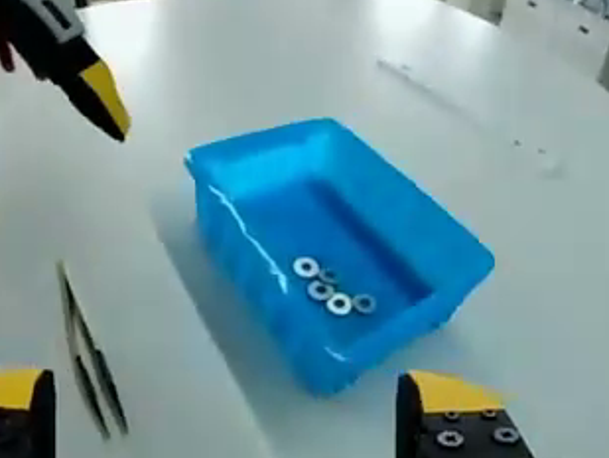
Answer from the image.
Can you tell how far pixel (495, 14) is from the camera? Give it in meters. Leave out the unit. 2.59
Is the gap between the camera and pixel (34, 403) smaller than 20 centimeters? Yes.
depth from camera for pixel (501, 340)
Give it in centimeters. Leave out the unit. 25
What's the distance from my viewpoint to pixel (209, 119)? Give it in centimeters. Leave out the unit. 38
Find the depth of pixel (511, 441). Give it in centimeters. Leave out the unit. 11
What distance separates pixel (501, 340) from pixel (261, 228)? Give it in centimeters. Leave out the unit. 18
